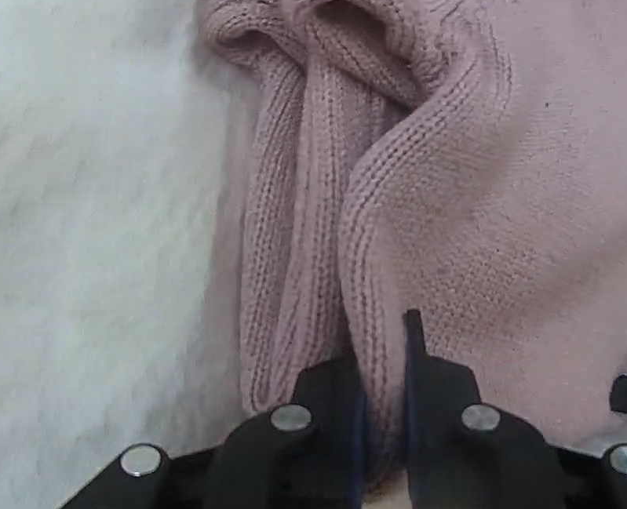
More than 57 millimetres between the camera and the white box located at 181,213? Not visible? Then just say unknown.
unknown
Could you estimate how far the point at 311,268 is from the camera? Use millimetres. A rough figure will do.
107
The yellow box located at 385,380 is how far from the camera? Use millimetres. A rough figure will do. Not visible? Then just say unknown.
unknown
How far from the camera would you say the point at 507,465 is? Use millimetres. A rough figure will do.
63
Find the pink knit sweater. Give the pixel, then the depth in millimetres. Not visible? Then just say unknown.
459,103, 107 millimetres
